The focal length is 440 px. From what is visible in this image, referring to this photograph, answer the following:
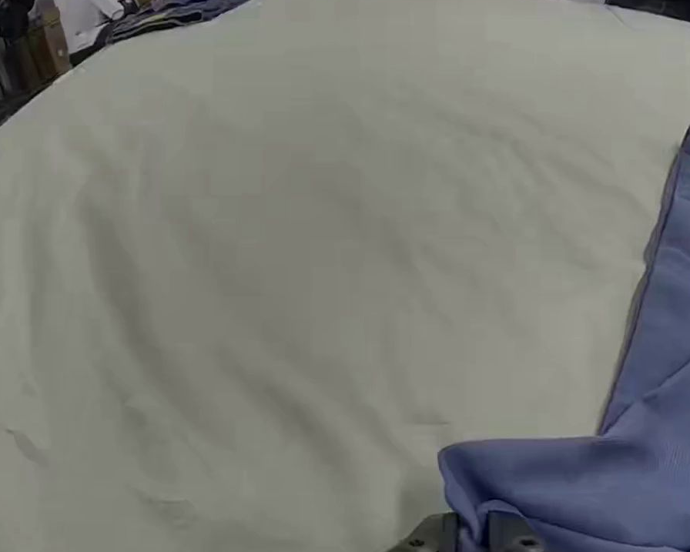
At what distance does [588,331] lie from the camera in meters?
0.17

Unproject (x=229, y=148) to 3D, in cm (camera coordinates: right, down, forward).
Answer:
(-8.9, -9.5, 32.0)

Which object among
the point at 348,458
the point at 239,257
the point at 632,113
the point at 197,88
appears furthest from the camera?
the point at 197,88

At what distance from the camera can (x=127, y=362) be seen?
0.20 metres

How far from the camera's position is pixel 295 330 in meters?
0.19

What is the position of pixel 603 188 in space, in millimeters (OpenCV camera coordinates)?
(155, -59, 235)

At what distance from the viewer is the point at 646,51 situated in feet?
1.50

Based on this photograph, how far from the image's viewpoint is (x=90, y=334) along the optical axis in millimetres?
214

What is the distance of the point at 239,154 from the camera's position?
12.25 inches

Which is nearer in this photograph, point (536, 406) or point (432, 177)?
point (536, 406)

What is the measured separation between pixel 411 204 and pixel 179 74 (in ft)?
1.33

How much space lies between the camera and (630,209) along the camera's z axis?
8.63 inches

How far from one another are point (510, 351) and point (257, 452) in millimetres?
109

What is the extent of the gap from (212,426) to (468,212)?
0.17m

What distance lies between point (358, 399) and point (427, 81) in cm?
31.2

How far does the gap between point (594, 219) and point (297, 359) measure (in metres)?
0.17

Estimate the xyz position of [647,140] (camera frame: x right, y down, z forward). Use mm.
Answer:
(226, -114, 275)

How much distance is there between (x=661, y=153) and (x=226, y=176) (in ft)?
1.03

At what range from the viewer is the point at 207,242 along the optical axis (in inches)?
9.67

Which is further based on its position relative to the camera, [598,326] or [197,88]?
[197,88]

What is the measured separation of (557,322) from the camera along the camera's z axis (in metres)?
0.17

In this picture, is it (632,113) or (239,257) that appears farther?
(632,113)

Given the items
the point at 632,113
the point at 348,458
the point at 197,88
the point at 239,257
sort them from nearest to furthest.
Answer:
the point at 348,458 → the point at 239,257 → the point at 632,113 → the point at 197,88
